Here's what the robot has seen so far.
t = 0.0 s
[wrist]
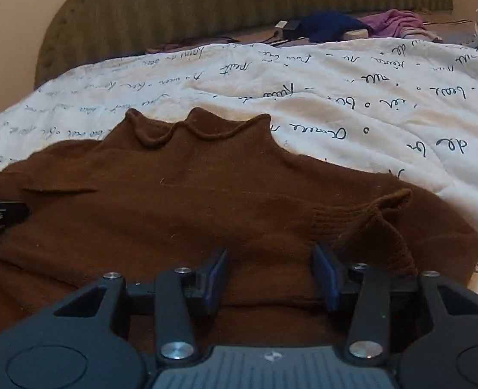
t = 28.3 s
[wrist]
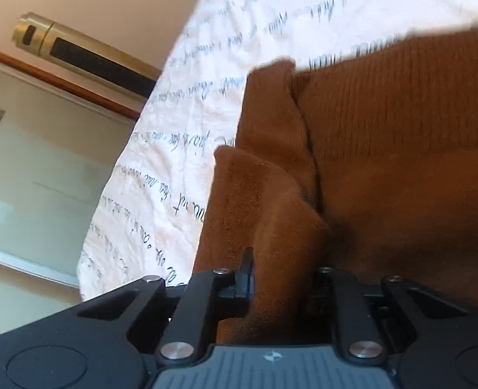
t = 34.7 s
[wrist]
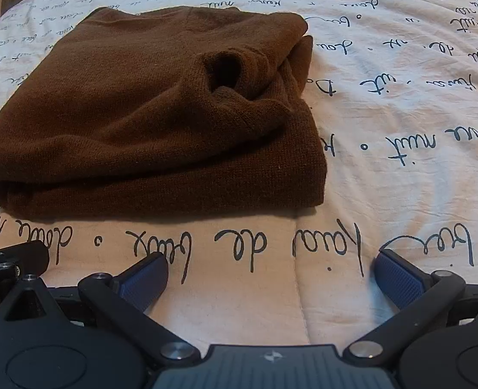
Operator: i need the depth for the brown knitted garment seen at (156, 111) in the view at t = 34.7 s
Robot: 14.6 cm
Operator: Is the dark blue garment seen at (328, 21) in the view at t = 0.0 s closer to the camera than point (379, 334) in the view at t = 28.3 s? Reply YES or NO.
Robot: NO
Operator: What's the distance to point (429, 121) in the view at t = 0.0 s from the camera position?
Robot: 22.1 cm
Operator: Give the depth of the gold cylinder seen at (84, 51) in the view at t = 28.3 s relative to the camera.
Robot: 88.3 cm
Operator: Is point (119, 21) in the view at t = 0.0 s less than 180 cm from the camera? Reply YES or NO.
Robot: YES
